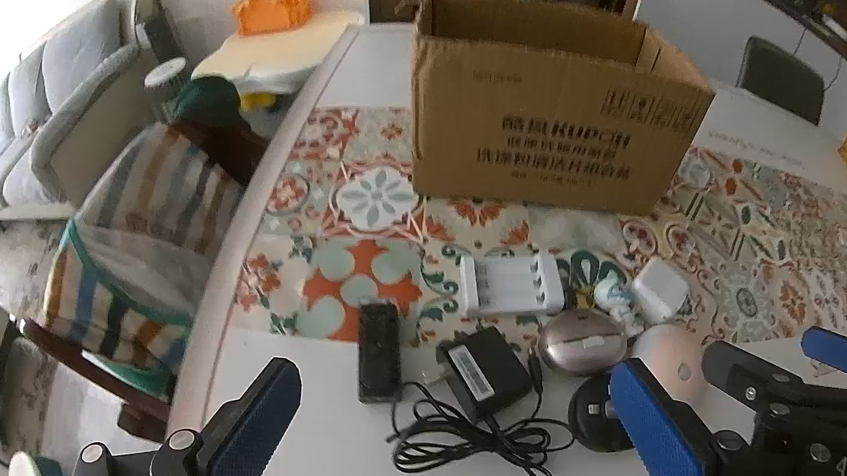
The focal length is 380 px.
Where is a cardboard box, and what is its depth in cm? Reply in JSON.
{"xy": [539, 102], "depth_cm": 24.8}
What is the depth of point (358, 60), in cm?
50.3
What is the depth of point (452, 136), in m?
0.280
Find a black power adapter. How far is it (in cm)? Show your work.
Pixel: (488, 378)
Edges: (450, 388), (513, 352)
Size in pixels = sqrt((513 - 450)^2 + (388 - 352)^2) = 73 px
Physical size ≈ 4.6 cm
Distance from the camera = focal length * physical size / size in pixels = 380 * 4.6 / 73 = 23.9 cm
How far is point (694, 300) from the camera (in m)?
0.295
